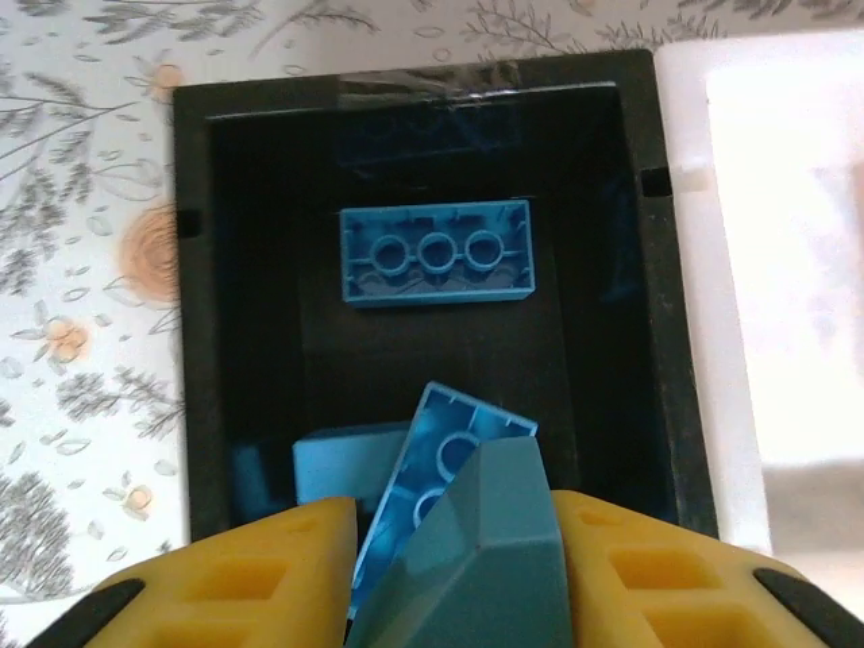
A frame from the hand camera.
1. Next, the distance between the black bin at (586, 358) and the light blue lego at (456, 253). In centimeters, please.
5.6 centimeters
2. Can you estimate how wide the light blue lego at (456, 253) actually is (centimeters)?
3.3 centimeters
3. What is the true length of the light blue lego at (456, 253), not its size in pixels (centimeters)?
6.5 centimeters
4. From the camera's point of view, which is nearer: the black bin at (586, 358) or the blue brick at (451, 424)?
the blue brick
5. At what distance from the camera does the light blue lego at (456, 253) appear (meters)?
0.180 meters
